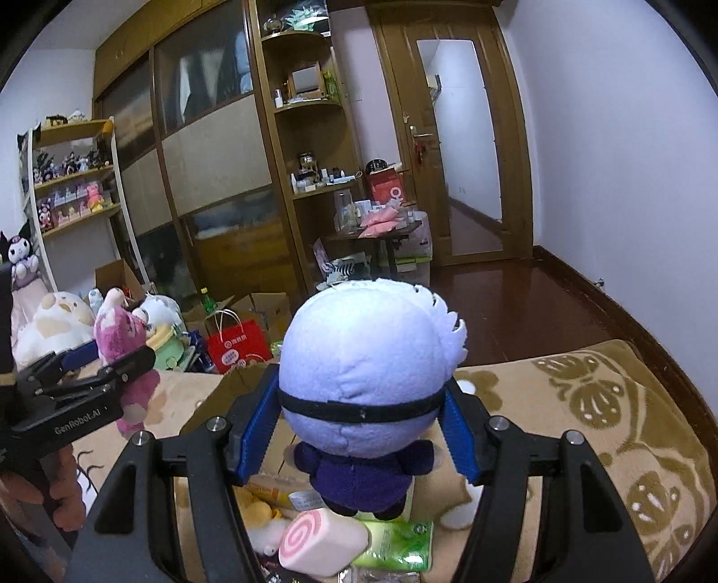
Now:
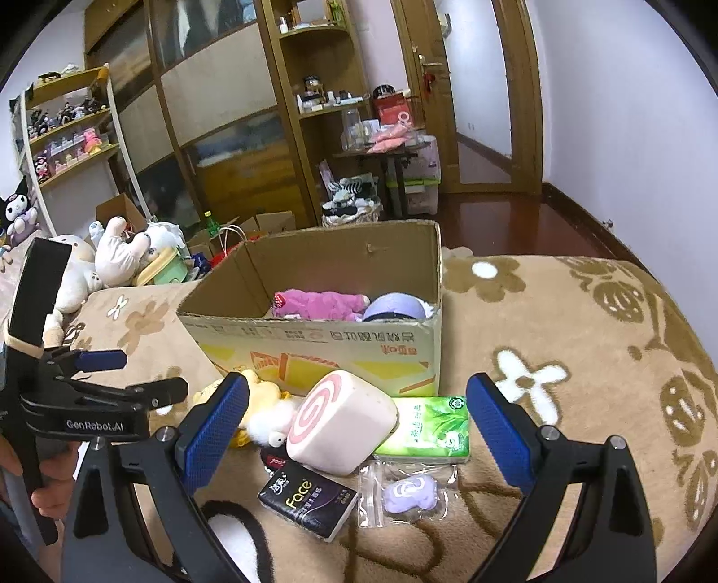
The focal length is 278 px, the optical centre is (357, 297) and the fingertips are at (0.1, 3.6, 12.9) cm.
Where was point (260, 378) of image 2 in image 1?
[253, 496]
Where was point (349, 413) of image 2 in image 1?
[327, 543]
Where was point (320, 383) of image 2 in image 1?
[303, 514]
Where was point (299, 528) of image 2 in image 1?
out of view
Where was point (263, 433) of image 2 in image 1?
[259, 545]
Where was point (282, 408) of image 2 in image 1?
[274, 526]
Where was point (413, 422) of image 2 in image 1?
[382, 542]
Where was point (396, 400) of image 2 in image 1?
[369, 525]
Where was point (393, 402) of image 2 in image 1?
[366, 527]
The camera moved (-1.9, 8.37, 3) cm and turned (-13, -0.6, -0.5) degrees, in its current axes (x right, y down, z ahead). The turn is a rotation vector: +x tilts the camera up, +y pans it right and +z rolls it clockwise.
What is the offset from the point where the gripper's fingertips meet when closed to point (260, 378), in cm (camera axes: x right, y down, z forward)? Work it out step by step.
In image 1: (253, 496)
Lens distortion: too large to triangulate
Estimated depth ≈ 26.3 cm
Right of the camera ≈ -10.0 cm
Down from the camera ≈ 8.3 cm
From the fingertips = (right, down, depth) - fingertips = (-10.0, 8.3, 26.3) - (0.1, 3.6, 12.9) = (-10.1, 4.7, 13.4) cm
Would closing now pinch that exact spot? no
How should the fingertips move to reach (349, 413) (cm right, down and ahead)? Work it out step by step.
In image 1: (327, 543)
Lens distortion: too large to triangulate
Estimated depth ≈ 17.2 cm
Right of the camera ≈ -0.6 cm
Down from the camera ≈ 7.6 cm
From the fingertips = (right, down, depth) - fingertips = (-0.6, 7.6, 17.2) - (0.1, 3.6, 12.9) = (-0.7, 4.0, 4.3) cm
Would closing now pinch that exact spot? no
